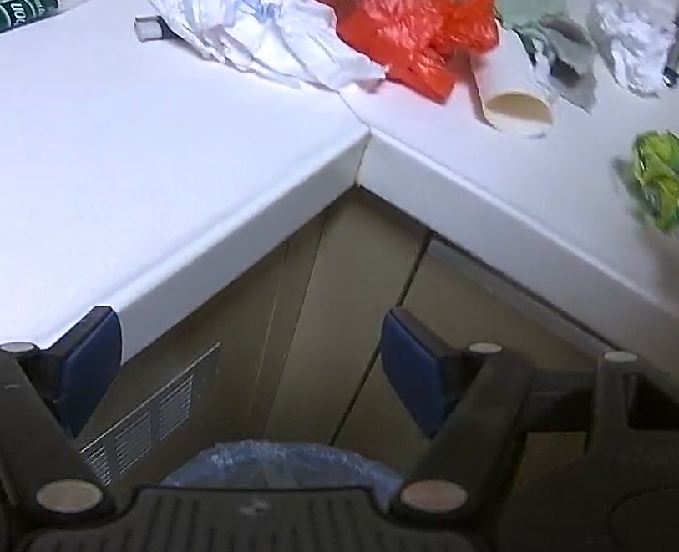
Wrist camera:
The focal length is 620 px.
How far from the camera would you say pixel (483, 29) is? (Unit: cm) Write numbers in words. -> thirty-five centimetres
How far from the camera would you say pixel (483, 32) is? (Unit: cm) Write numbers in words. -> thirty-five centimetres
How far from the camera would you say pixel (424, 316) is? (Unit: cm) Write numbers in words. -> forty-three centimetres
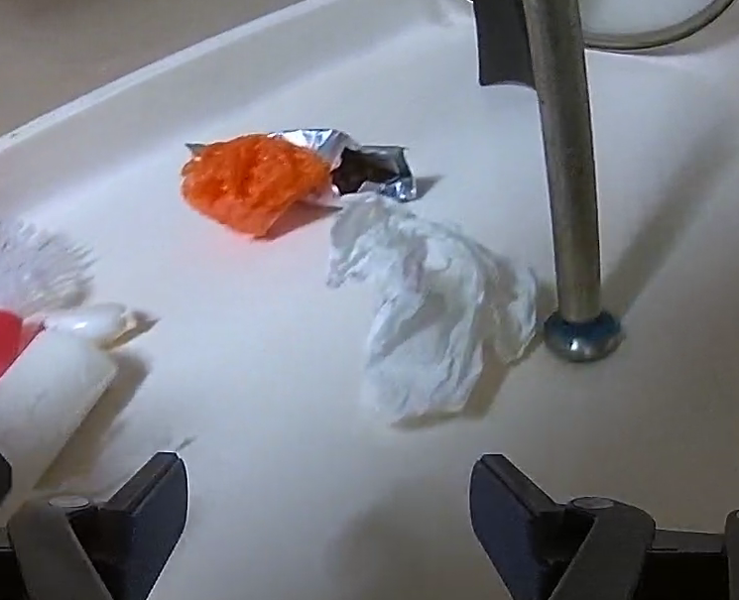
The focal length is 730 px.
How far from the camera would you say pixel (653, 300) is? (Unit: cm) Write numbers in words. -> twenty-eight centimetres
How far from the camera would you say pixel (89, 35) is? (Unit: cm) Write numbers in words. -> forty-six centimetres
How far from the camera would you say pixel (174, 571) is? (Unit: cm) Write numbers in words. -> twenty-two centimetres
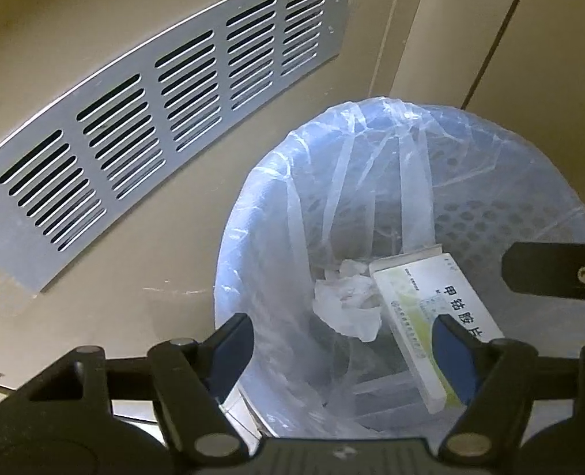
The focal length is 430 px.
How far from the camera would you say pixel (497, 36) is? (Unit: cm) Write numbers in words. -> twenty-seven centimetres
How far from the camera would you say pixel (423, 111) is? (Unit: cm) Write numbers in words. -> twenty-seven centimetres
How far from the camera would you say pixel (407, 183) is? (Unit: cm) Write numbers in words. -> thirty-one centimetres
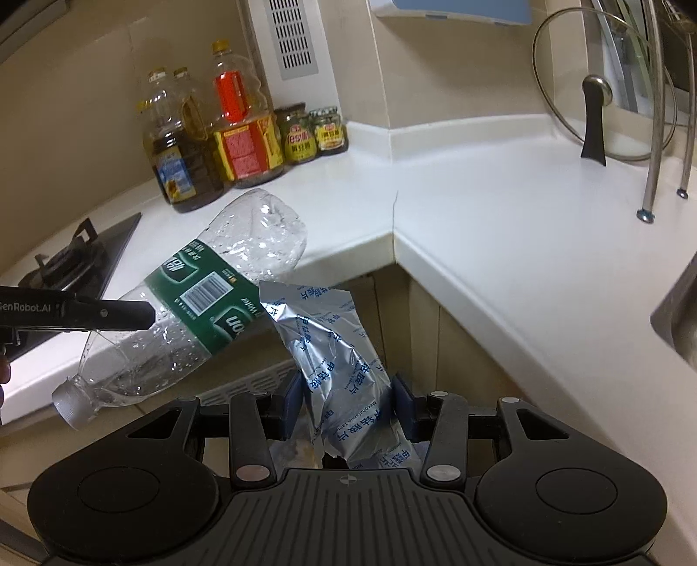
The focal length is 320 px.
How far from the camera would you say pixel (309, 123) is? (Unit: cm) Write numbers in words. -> fifty-six centimetres
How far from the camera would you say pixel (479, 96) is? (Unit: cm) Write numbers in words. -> forty-six centimetres
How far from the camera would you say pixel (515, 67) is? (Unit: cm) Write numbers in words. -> forty-four centimetres
